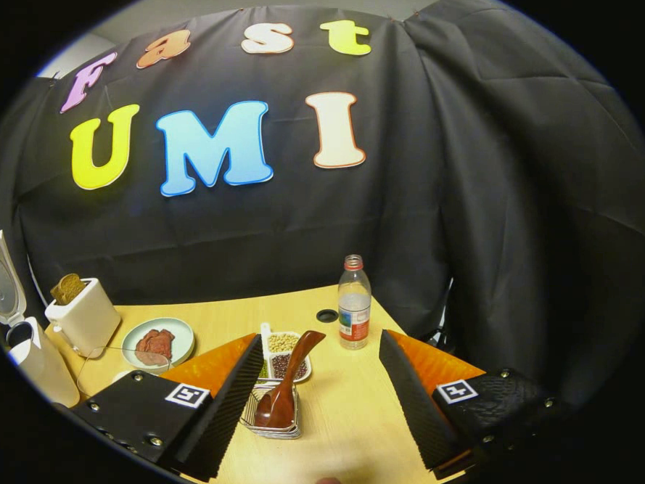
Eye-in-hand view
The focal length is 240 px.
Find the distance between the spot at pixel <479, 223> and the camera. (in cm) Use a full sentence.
From where the picture was taken, the spot at pixel <479, 223> is about 54.9 cm away.

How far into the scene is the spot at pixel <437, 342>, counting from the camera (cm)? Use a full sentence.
The spot at pixel <437, 342> lies at roughly 74.0 cm from the camera.

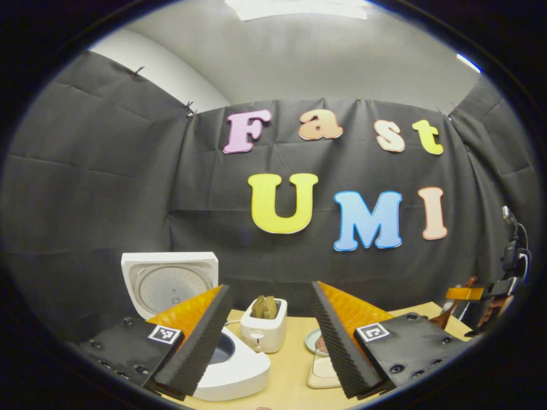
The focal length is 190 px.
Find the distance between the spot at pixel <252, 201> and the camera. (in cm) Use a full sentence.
From where the picture was taken, the spot at pixel <252, 201> is about 93.1 cm away.

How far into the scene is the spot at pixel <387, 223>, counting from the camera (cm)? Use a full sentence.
The spot at pixel <387, 223> lies at roughly 74.6 cm from the camera.

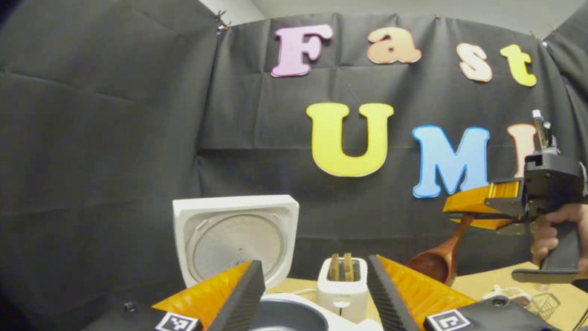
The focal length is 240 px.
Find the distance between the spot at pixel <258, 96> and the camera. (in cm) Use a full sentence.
From where the picture was taken, the spot at pixel <258, 96> is about 104.9 cm away.

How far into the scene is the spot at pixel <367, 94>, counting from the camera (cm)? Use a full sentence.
The spot at pixel <367, 94> lies at roughly 92.4 cm from the camera.

